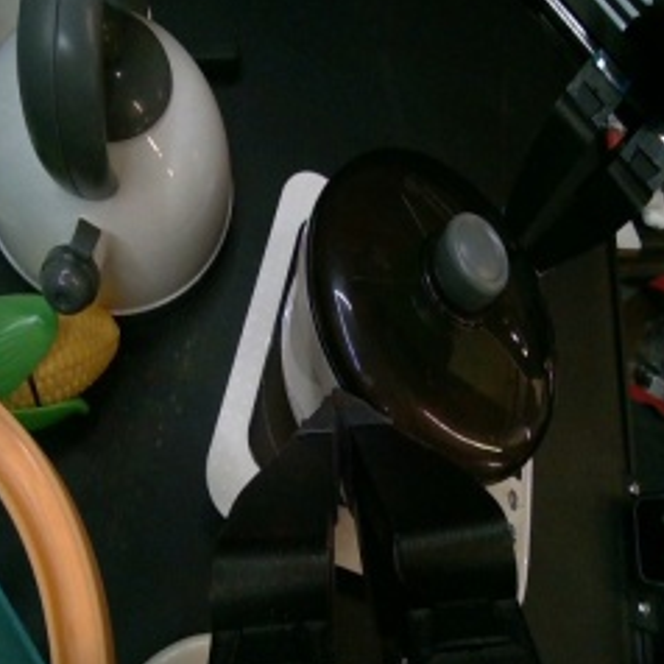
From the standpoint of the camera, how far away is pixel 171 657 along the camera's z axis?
183 mm

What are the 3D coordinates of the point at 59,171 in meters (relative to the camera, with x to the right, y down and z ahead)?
(-0.099, -0.044, 0.156)

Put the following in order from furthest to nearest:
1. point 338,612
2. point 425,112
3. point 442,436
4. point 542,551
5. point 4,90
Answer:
point 425,112
point 542,551
point 338,612
point 4,90
point 442,436

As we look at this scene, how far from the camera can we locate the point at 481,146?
350 millimetres

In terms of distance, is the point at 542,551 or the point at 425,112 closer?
the point at 542,551

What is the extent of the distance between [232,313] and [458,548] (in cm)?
18.8

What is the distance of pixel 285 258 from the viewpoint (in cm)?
23.0

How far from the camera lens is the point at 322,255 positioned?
0.479ft

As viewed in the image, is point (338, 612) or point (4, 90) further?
point (338, 612)

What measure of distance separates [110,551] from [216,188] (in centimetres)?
13.7

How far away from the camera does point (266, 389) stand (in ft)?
0.674

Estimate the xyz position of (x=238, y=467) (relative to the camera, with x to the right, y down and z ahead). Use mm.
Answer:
(-42, 45, 192)

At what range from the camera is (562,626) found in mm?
260

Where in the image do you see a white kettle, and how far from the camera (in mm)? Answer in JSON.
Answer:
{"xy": [101, 138], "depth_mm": 150}

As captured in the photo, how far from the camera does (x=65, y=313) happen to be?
0.163m

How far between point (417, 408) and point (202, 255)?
0.446ft

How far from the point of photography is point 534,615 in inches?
10.05

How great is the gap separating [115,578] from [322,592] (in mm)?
161
